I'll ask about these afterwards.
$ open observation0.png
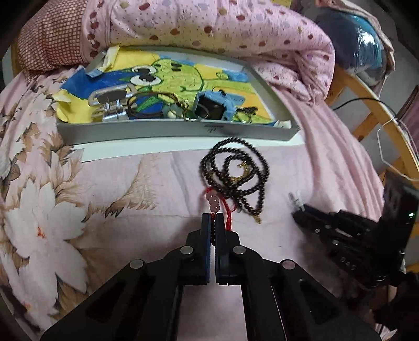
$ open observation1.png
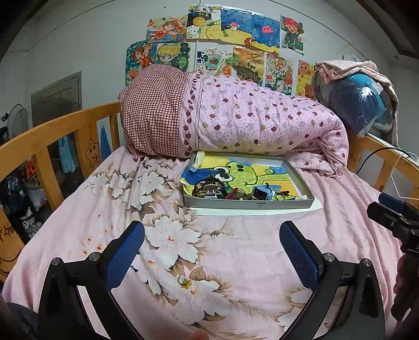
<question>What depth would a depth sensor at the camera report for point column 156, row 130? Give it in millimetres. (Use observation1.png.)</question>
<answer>505 mm</answer>
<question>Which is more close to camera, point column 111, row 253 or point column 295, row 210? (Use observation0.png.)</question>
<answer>point column 111, row 253</answer>
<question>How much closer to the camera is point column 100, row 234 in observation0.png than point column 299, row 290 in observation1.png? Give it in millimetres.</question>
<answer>84 mm</answer>
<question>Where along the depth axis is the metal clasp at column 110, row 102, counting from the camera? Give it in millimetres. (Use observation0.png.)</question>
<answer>139 mm</answer>
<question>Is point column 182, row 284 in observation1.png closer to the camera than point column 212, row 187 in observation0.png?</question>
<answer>no</answer>
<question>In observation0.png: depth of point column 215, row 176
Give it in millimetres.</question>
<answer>170 mm</answer>
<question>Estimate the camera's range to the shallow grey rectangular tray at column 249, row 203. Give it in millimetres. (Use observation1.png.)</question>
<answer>365 mm</answer>
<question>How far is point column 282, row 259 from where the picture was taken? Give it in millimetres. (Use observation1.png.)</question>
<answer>248 mm</answer>
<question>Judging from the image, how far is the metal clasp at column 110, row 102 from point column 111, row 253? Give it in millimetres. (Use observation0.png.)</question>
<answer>152 mm</answer>
